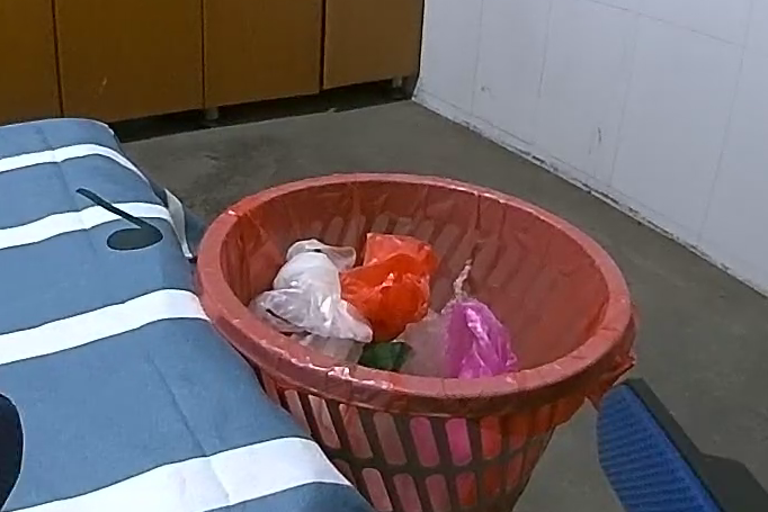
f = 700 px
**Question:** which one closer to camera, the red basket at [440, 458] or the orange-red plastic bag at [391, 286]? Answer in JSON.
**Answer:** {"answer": "red basket"}

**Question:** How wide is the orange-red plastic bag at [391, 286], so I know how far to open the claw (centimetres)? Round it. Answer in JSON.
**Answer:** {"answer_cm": 6}

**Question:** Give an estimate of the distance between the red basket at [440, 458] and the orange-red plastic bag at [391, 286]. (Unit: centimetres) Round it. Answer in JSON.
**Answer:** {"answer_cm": 14}

